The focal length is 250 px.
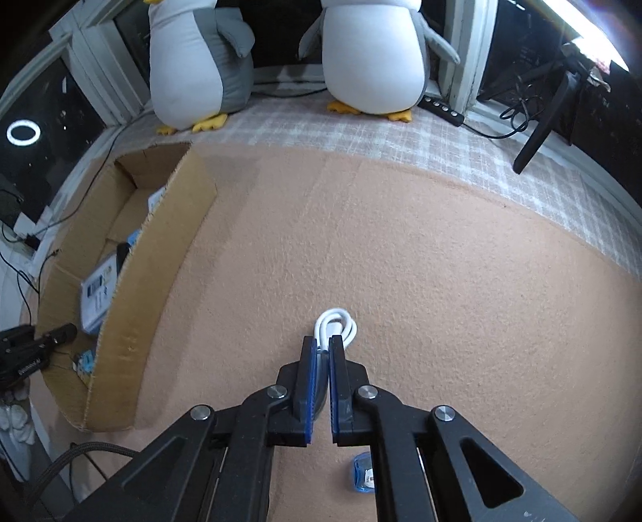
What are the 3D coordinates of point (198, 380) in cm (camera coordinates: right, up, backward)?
(-9.4, -7.7, -16.2)

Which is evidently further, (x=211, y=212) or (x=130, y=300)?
(x=211, y=212)

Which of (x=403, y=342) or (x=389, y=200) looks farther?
(x=389, y=200)

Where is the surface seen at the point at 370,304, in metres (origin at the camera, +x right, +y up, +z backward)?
(0.034, -0.018, -0.170)

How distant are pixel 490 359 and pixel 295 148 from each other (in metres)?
0.27

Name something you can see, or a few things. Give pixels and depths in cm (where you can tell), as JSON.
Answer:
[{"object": "coiled white cable", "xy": [336, 325]}, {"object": "peach felt mat", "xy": [441, 281], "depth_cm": 17.0}]

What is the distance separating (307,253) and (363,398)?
0.432 feet

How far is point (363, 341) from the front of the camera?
0.16 metres

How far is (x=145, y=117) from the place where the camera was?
14.82 inches

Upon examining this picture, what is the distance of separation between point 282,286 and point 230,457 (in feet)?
0.46

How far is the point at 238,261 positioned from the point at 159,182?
0.537 feet

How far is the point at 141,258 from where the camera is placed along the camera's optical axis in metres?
0.14

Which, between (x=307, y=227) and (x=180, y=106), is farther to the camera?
(x=180, y=106)

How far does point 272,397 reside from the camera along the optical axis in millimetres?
76

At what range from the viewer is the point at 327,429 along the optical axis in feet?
0.47

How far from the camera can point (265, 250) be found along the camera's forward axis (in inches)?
7.69

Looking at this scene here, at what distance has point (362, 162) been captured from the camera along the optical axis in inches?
8.63

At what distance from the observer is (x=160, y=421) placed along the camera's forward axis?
15.0 cm
